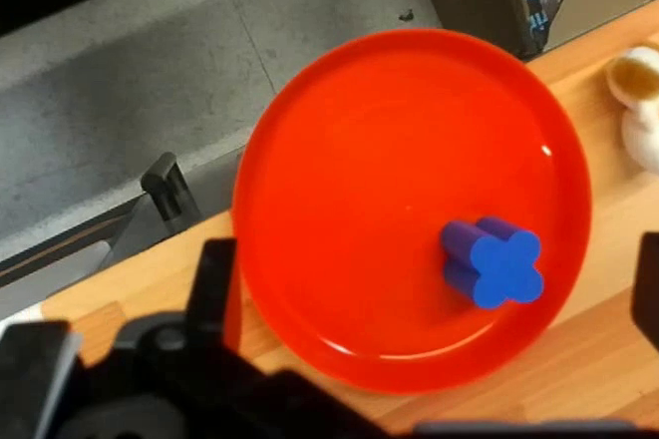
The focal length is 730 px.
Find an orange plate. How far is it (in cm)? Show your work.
Position in the image: (412, 137)
Endpoints: (389, 32), (435, 389)
Apparent size = √((435 - 389)² + (389 - 32)²) = 360 px
True size ≈ 18.4 cm
Distance = focal length · true size / apparent size = 730 · 18.4 / 360 = 37.3 cm
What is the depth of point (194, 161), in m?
0.948
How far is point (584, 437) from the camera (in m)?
0.096
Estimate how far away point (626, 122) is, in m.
0.367
